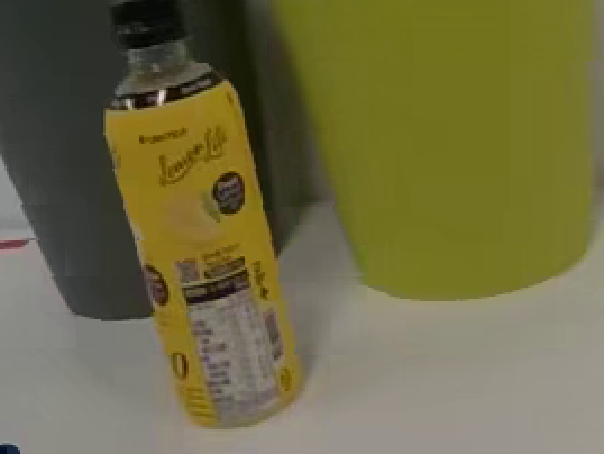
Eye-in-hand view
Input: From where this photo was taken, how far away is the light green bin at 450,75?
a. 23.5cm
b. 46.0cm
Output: b
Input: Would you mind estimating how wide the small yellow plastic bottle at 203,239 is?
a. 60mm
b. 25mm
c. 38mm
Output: a
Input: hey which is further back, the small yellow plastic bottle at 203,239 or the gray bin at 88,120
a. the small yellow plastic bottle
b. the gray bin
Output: b
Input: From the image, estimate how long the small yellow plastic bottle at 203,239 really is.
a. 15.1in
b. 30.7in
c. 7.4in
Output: c
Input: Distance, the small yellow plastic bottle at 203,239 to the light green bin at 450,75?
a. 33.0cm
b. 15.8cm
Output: b
